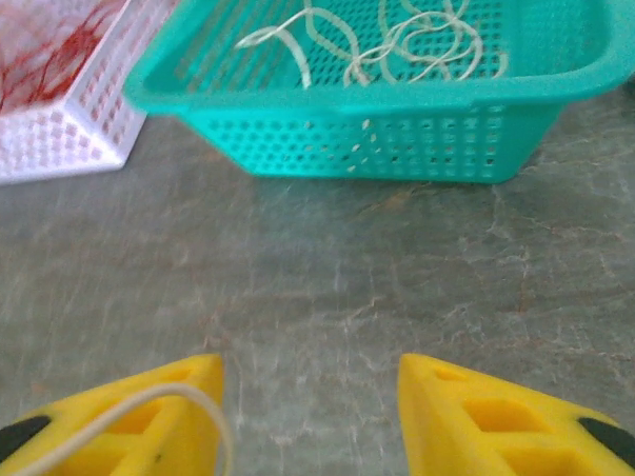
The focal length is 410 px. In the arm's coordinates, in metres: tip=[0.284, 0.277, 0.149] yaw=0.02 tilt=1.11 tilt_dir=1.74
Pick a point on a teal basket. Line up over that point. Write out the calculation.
Teal basket: pixel (567, 27)
Where the gripper would land: (393, 450)
Error right in the picture ≈ 0.128 m
Error up in the picture ≈ 0.191 m
Picture right, in the arm's axes = (cos(yaw), sin(yaw)) = (cos(0.02), sin(0.02)) = (1.000, 0.020)
Picture up, in the arm's axes = (-sin(yaw), cos(yaw)) = (-0.020, 1.000)
Move = error right × picture right + error up × picture up = 0.128 × (1.000, 0.020) + 0.191 × (-0.020, 1.000) = (0.124, 0.194) m
New position = tip + move = (0.284, 0.277) + (0.124, 0.194) = (0.408, 0.471) m
Length of the move = √(0.124² + 0.194²) = 0.230 m
Lined up already (within 0.02 m)? 0.230 ≥ 0.02, so no
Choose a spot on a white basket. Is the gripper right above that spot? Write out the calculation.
White basket: pixel (85, 133)
Where the gripper would land: (393, 450)
Error right in the picture ≈ -0.215 m
Error up in the picture ≈ 0.229 m
Picture right, in the arm's axes = (cos(yaw), sin(yaw)) = (cos(0.02), sin(0.02)) = (1.000, 0.020)
Picture up, in the arm's axes = (-sin(yaw), cos(yaw)) = (-0.020, 1.000)
Move = error right × picture right + error up × picture up = -0.215 × (1.000, 0.020) + 0.229 × (-0.020, 1.000) = (-0.220, 0.225) m
New position = tip + move = (0.284, 0.277) + (-0.220, 0.225) = (0.064, 0.502) m
Length of the move = √((-0.220)² + 0.225²) = 0.315 m
Lined up (within 0.02 m)? 0.315 ≥ 0.02, so no
